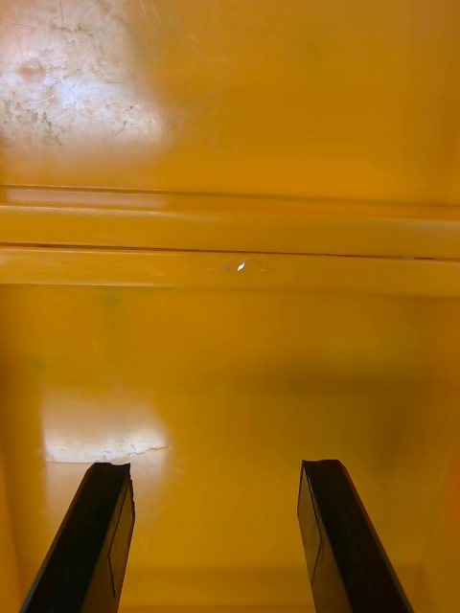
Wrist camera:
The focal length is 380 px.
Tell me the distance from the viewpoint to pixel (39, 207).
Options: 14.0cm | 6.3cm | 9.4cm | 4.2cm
14.0cm

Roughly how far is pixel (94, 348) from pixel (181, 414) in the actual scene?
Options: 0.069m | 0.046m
0.069m

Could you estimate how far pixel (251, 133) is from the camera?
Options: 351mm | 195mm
195mm

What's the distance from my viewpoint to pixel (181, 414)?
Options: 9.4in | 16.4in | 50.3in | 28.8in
9.4in

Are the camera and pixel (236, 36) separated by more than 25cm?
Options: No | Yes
No

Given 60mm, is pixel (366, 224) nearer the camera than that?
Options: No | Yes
No

